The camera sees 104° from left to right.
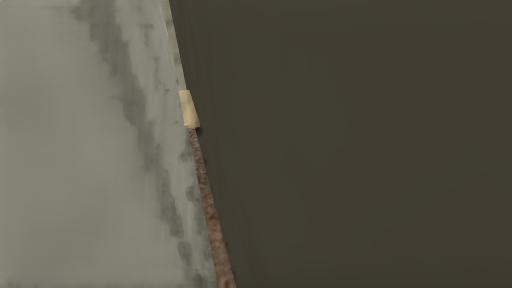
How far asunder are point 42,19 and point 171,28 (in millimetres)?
3339

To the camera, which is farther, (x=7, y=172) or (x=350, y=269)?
(x=350, y=269)

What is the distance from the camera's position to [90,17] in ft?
0.310

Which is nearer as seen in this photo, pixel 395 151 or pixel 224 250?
pixel 395 151

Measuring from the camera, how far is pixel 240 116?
27.1 cm

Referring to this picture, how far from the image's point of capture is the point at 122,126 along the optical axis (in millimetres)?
107

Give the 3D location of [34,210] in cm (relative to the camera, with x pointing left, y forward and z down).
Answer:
(4.6, 4.2, 1.4)

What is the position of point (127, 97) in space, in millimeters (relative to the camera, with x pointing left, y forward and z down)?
(82, 128, -30)

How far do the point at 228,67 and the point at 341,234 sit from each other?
9.67 inches

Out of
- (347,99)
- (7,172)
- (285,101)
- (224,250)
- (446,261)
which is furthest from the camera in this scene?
(224,250)

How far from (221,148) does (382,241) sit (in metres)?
0.472

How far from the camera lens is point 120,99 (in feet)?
0.371

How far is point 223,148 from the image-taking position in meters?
0.496

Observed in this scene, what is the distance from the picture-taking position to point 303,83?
0.381ft

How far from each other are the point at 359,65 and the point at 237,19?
0.168m

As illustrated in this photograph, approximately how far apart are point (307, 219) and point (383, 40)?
0.119 meters

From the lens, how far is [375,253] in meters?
0.090

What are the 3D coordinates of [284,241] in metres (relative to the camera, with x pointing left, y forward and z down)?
(-0.029, 0.203, 0.099)

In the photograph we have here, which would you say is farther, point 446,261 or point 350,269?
point 350,269

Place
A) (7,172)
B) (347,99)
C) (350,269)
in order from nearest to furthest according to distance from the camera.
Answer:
(7,172) → (347,99) → (350,269)

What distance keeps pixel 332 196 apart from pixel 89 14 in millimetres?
151

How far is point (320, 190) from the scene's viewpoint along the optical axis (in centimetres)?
12.2

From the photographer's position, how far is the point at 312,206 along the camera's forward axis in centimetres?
13.5
